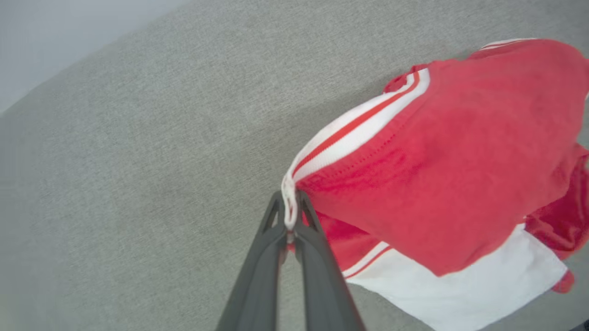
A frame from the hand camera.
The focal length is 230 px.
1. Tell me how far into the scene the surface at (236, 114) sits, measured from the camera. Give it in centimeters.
22.0 centimeters.
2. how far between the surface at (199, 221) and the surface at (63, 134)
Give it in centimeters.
19.6 centimeters.
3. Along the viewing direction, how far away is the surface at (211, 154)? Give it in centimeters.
21.4 centimeters.
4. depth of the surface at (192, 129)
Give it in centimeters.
22.2 centimeters.
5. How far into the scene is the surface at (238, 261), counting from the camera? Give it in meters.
0.195 meters.
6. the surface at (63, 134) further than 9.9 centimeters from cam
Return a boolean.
True
